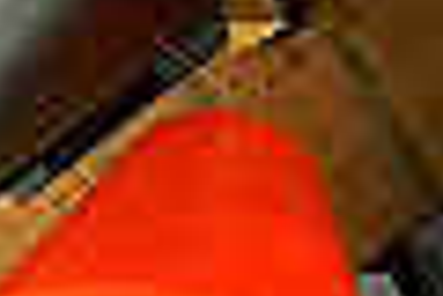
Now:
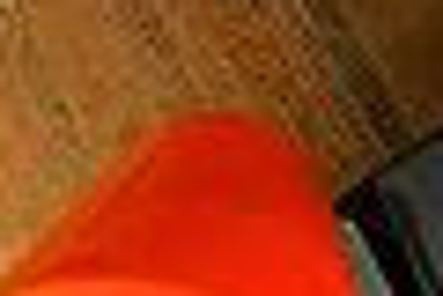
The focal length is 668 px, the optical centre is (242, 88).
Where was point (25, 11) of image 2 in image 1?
hidden
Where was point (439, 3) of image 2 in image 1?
out of view
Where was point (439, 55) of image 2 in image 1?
out of view
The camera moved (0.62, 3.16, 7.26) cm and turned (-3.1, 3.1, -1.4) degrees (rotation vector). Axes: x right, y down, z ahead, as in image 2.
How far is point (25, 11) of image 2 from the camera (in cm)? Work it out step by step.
Same point in image 1: hidden, so can't triangulate
Depth: about 133.2 cm
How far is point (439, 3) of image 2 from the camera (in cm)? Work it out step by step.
Same point in image 1: out of view, so can't triangulate
Depth: about 81.1 cm
